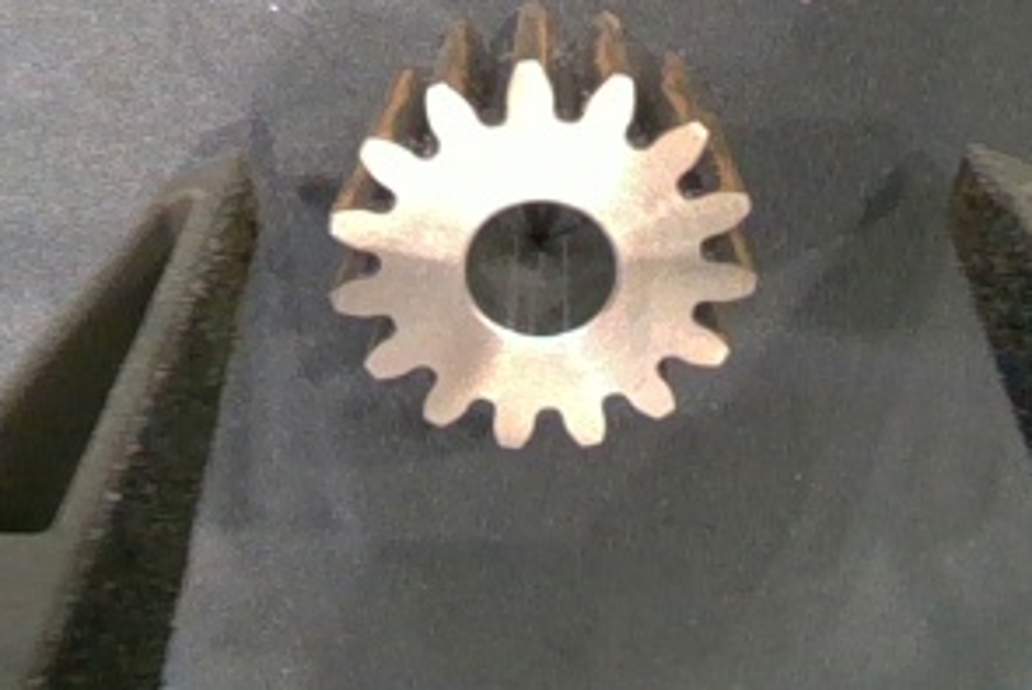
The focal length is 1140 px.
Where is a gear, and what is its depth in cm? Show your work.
Pixel: (596, 197)
Endpoints: (358, 313), (721, 148)
Apparent size = √((721 − 358)² + (313 − 148)²) = 399 px
Actual size ≈ 3.8 cm
Depth = focal length × actual size / apparent size = 1140 × 3.8 / 399 = 10.9 cm
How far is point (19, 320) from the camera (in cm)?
14.5
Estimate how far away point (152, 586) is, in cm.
8.7
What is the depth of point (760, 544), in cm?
15.5
